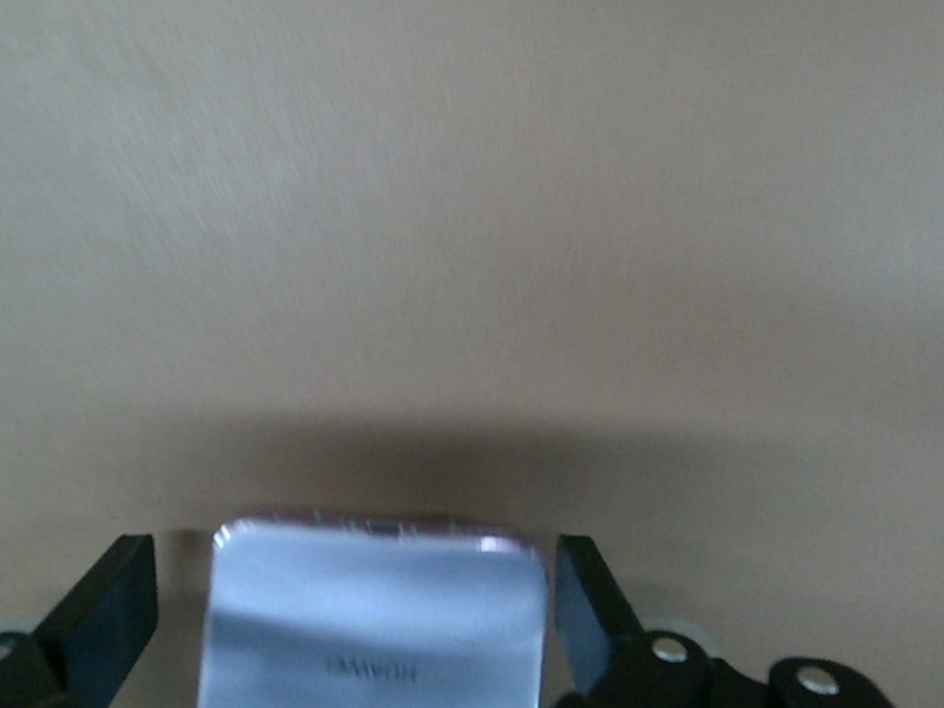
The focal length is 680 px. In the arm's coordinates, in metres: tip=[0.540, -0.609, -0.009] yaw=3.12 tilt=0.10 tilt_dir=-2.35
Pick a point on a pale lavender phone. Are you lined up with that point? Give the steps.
Pale lavender phone: at (330, 612)
Going straight down, the gripper lands at: (356, 551)
Gap right in the picture ≈ -0.006 m
Gap up in the picture ≈ -0.001 m
Picture right, in the arm's axes = (cos(yaw), sin(yaw)) = (cos(3.12), sin(3.12)) = (-1.000, 0.022)
Picture up, in the arm's axes = (-sin(yaw), cos(yaw)) = (-0.022, -1.000)
Move = gap right × picture right + gap up × picture up = -0.006 × (-1.000, 0.022) + (-0.001) × (-0.022, -1.000) = (0.006, 0.001) m
Goal = tip + move = (0.540, -0.609) + (0.006, 0.001) = (0.546, -0.608) m
Length of the move = √(0.006² + 0.001²) = 0.006 m
Lined up (within 0.02 m)? 0.006 < 0.02, so yes
